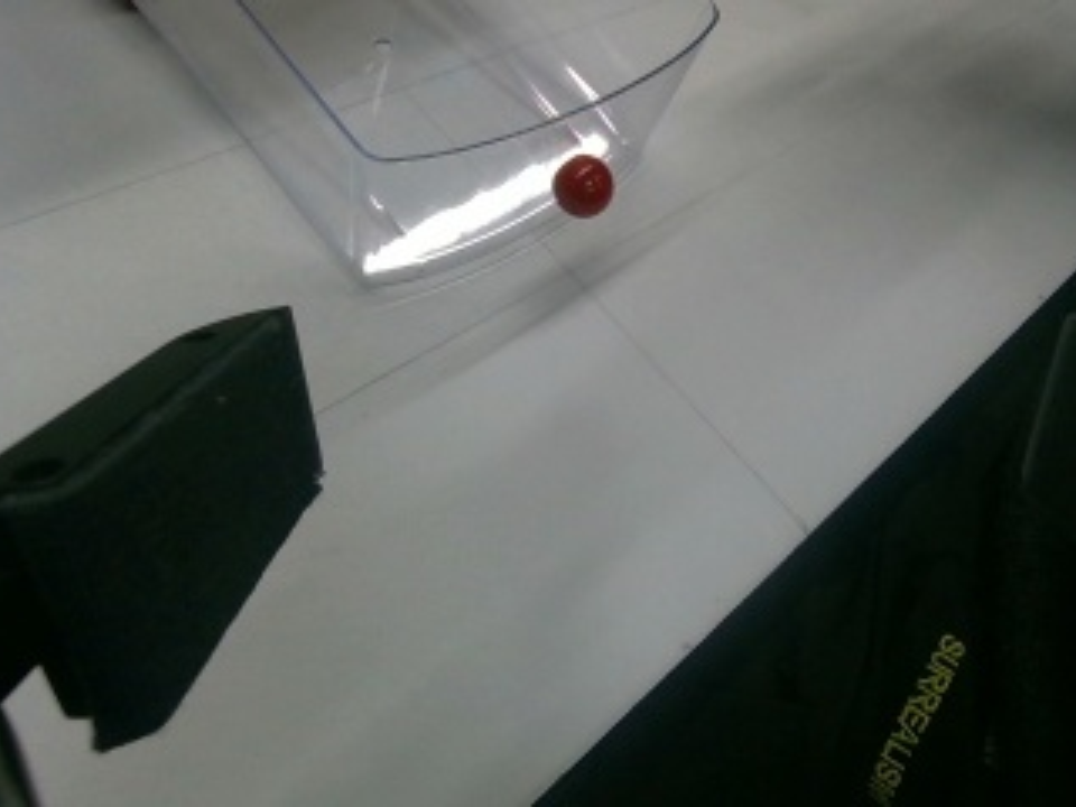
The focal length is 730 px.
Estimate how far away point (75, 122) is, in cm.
21.3
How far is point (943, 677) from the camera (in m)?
0.25
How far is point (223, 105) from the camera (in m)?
0.23
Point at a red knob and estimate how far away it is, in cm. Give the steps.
Position in the image: (583, 176)
Edges: (564, 165), (606, 208)
Size in the image = √((606 − 564)² + (208 − 165)²) = 60 px
Physical size ≈ 1.6 cm
Distance from the camera = focal length × physical size ÷ size in the image = 730 × 1.6 ÷ 60 = 19.5 cm
